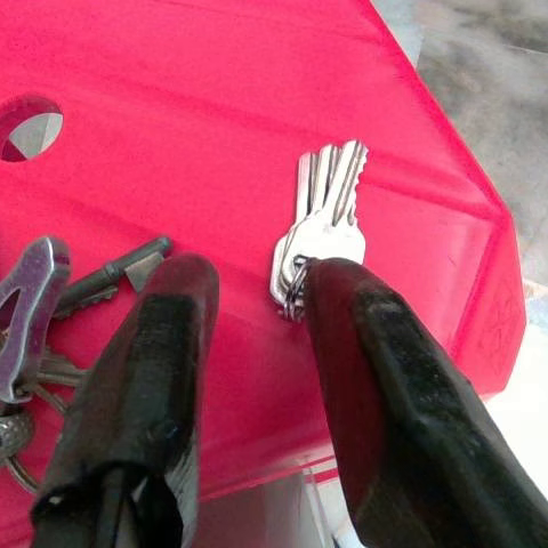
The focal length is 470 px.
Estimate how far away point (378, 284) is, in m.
0.09
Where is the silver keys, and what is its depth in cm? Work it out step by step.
Location: (322, 228)
Edges: (294, 221), (365, 241)
Span in pixels = sqrt((365 - 294)^2 + (241 - 221)^2) = 74 px
Real span ≈ 2.0 cm
Distance = focal length * real span / span in pixels = 470 * 2.0 / 74 = 12.7 cm
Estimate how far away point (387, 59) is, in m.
0.15
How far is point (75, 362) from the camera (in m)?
0.12
